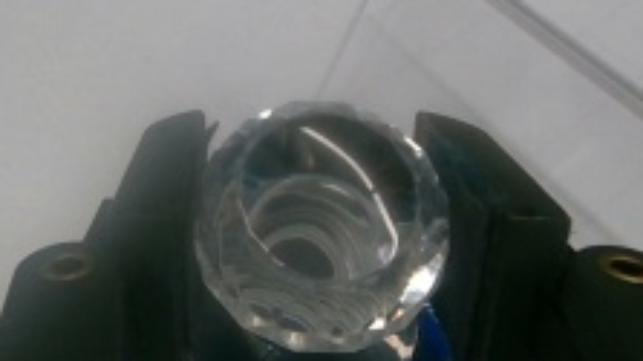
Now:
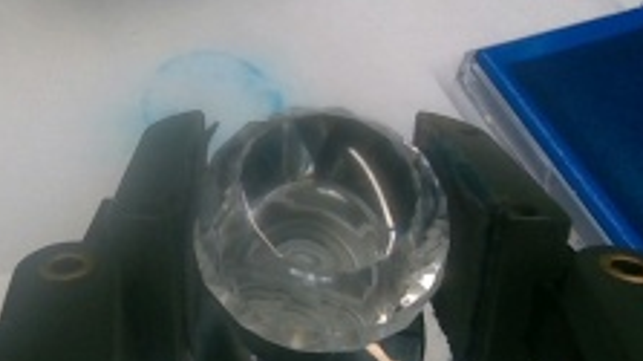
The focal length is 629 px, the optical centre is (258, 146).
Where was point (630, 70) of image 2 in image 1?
hidden
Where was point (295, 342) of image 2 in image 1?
moved
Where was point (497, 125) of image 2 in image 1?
hidden
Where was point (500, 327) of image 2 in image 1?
on the gripper
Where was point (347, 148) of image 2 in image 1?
moved
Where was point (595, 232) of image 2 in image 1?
out of view
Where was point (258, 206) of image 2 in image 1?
moved
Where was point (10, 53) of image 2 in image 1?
out of view
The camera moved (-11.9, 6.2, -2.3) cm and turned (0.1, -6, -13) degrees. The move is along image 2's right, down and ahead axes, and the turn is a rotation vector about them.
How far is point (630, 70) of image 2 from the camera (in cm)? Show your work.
Match in image 1: hidden, so can't triangulate
Depth by eye ≈ 22.0 cm
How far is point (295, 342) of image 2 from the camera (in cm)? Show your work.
Match in image 1: it moved, so can't triangulate
Depth by eye ≈ 8.2 cm
